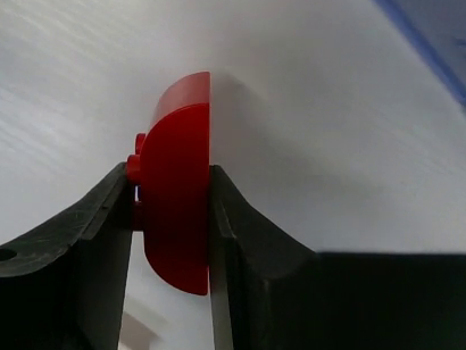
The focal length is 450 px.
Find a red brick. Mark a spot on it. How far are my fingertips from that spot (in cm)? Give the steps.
Where the fingertips would meet: pixel (169, 174), depth ≈ 14.9 cm
Red brick: pixel (180, 177), depth ≈ 12.2 cm
Ahead = object depth - fingertip depth = 12.2 - 14.9 = -2.7 cm
Right of the fingertips ≈ 0.4 cm
Down from the fingertips ≈ -0.3 cm
Straight-line distance = sqrt(ahead^2 + right^2 + down^2) = sqrt((-2.7)^2 + 0.4^2 + (-0.3)^2) = 2.7 cm
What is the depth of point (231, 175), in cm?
18.7
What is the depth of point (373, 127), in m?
0.18
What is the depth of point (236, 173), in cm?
18.6
